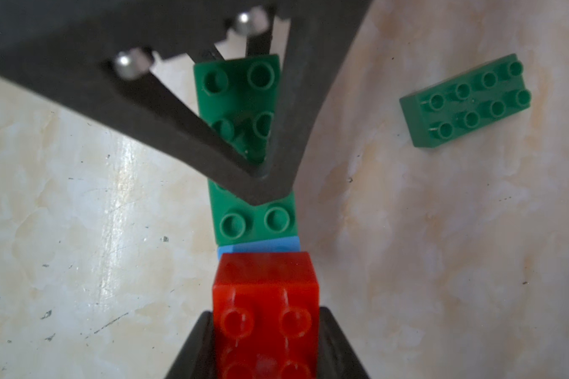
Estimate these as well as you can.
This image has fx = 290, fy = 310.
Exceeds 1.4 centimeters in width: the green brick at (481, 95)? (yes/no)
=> yes
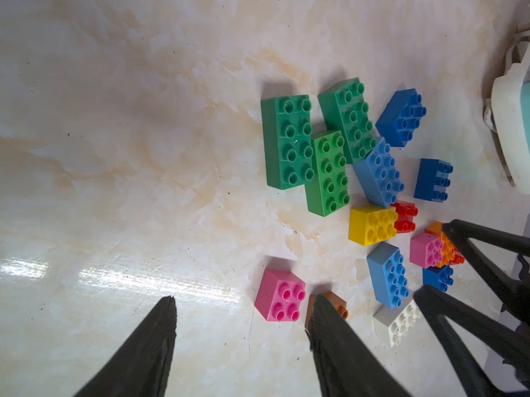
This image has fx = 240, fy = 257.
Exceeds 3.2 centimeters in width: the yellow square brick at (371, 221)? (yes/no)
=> yes
